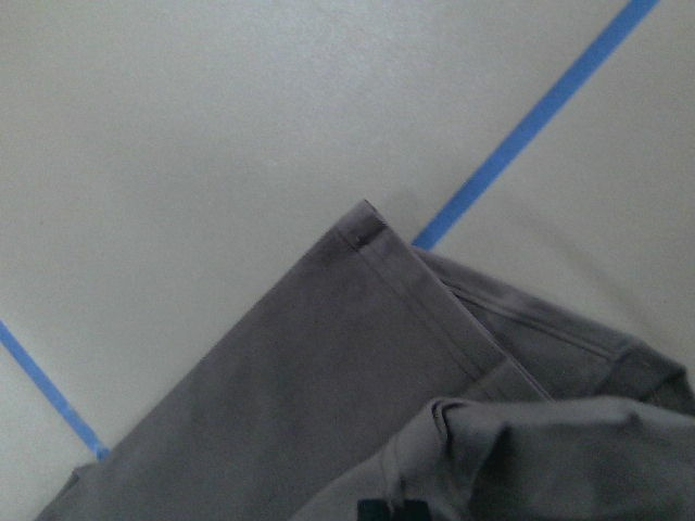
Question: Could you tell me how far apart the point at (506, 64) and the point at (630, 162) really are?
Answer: 7.5 centimeters.

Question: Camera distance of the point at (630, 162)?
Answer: 23.2 centimeters.

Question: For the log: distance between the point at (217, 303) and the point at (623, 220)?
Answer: 21.2 centimeters.

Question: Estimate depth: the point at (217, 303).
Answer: 28.4 centimeters.

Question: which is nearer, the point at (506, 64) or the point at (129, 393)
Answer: The point at (506, 64).

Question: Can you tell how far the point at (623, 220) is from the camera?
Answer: 23.2 centimeters.

